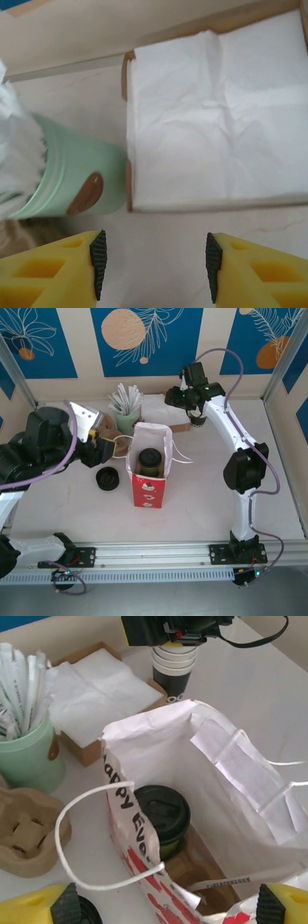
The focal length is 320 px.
Relative to the TCP, is the bag @ [243, 781] off to the right?
1. No
2. Yes
2
How far to go forward till I'm level with the coffee @ [161, 815]?
1. 285 millimetres
2. 167 millimetres
1
What distance is the bag @ [243, 781] from the camera at?
1. 192 millimetres
2. 1034 millimetres
3. 590 millimetres
4. 336 millimetres
4
